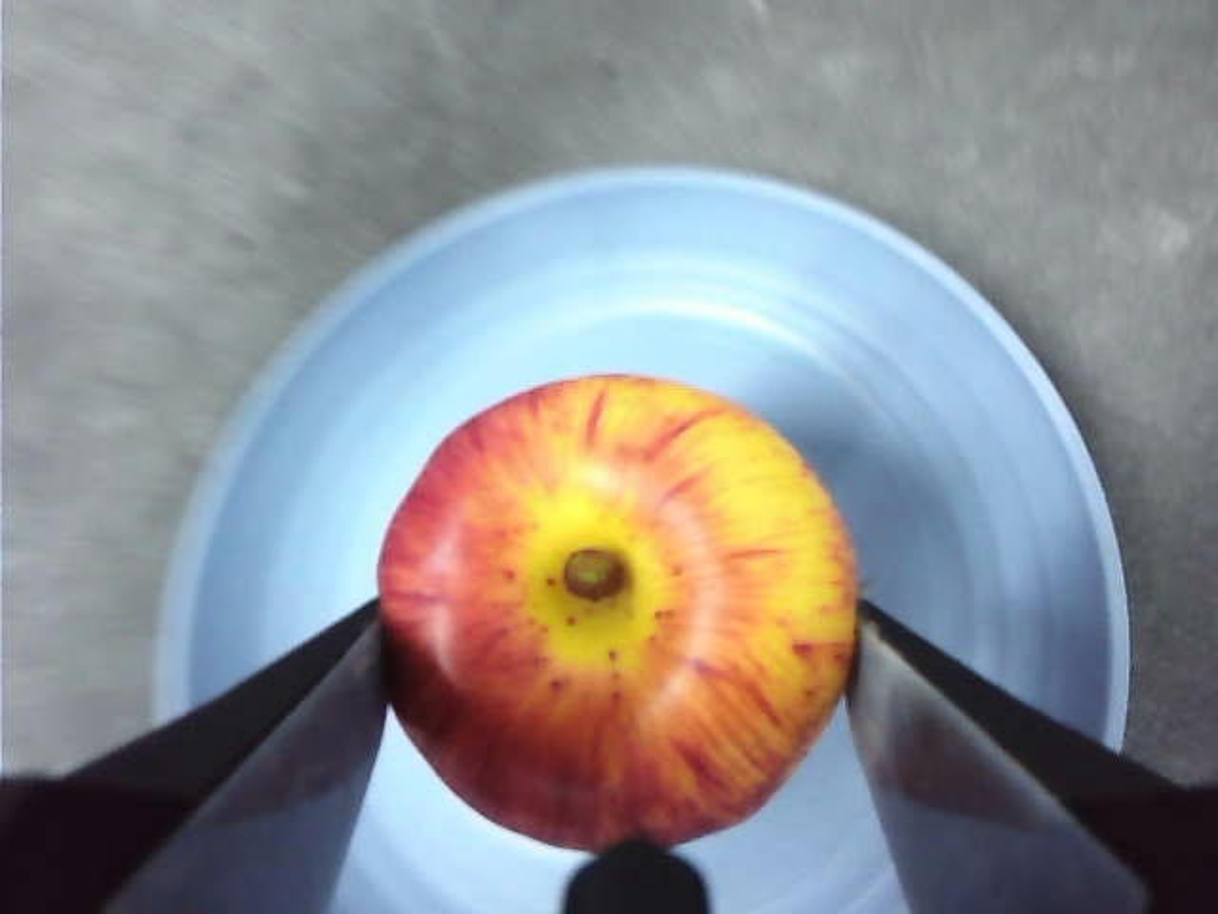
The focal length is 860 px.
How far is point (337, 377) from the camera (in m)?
0.233
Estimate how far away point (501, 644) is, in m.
0.110
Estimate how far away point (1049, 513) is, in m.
0.173
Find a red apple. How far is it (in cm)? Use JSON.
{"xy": [619, 600], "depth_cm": 11.0}
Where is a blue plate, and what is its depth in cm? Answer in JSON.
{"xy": [952, 381], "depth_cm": 19.1}
